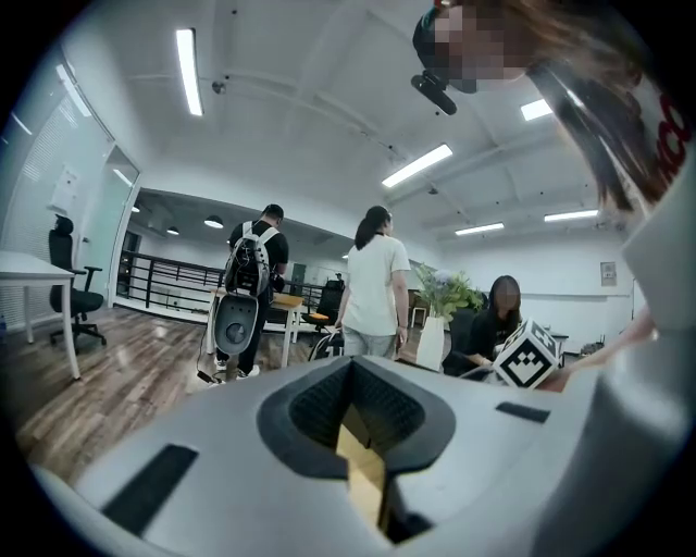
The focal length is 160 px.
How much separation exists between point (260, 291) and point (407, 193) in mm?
3617

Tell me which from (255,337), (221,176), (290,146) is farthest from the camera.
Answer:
(290,146)

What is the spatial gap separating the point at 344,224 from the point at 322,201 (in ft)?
2.187

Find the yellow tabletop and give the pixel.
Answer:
[364, 474]

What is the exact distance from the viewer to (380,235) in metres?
0.970

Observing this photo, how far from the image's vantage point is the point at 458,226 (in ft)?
13.464

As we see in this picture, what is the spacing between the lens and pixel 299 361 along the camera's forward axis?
182.8 centimetres

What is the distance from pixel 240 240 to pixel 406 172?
2.259m

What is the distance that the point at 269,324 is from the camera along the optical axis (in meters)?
2.818

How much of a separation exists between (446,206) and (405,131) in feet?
7.377

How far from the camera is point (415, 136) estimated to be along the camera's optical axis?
2094 mm

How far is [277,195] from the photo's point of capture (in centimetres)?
274.0

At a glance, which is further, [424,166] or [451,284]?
[424,166]

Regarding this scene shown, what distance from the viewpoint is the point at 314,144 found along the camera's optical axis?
262.5 cm

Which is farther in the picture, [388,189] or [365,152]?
[388,189]

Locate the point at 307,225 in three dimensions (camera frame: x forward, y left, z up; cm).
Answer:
(307.6, 79.7, 101.1)

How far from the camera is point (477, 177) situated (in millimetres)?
2431

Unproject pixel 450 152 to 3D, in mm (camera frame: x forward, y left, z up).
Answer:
(1497, -1238, 1501)
